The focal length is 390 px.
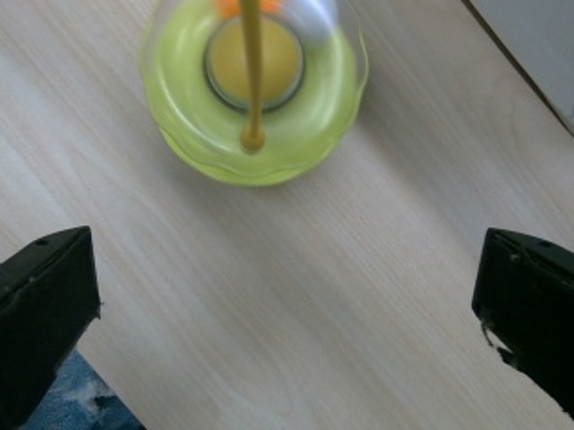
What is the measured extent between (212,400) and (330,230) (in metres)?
0.11

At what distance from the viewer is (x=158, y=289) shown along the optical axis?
19.2cm

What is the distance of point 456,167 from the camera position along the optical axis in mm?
209

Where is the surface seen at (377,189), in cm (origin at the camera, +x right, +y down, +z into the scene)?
(4.6, -1.3, 20.5)

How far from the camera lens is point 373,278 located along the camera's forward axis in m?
0.20

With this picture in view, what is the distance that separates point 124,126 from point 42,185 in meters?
0.05

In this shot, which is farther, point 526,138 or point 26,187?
point 526,138

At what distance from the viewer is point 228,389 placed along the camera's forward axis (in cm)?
19.7

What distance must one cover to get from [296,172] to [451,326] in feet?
0.41

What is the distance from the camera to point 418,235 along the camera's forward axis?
208mm

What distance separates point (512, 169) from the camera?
0.698 feet

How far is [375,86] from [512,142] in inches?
3.02

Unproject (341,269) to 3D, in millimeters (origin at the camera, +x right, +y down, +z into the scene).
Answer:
(27, 28, 203)

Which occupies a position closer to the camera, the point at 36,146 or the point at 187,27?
the point at 187,27

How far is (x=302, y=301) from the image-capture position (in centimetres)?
20.1

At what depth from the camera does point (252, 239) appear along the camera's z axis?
198mm

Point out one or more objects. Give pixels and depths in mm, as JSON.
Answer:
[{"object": "toy", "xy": [257, 92], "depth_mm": 138}]
